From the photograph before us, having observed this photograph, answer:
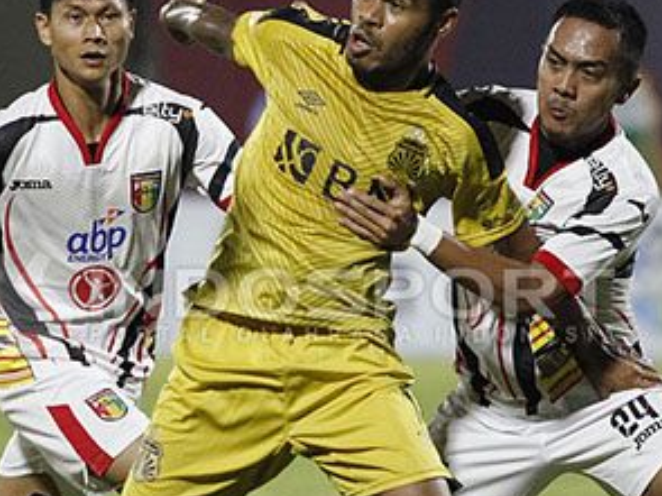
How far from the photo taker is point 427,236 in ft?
41.4

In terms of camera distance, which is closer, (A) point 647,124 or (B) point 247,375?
(B) point 247,375

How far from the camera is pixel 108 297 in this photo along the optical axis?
47.3ft

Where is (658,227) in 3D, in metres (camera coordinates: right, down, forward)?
(2.44, -0.15, 40.52)

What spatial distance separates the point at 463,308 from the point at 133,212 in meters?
0.97

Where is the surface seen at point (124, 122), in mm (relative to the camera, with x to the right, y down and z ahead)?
(-548, -334, 14416)

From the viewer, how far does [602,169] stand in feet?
45.3

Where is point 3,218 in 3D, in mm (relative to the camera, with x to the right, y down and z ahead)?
(-873, -78, 14458)

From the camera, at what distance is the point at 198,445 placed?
1277 cm

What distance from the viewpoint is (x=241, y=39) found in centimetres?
1348

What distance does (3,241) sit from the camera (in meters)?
14.5

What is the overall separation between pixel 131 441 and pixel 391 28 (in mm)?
1675

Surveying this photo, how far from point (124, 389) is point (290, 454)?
60.6 inches

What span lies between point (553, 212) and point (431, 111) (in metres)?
0.94

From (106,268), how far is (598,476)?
1411 mm

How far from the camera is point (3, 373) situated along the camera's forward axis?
47.0 ft

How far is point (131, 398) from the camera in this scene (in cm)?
1434

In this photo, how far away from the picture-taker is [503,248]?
43.3ft

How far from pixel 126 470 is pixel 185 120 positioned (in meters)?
1.14

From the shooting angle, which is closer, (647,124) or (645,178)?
(645,178)
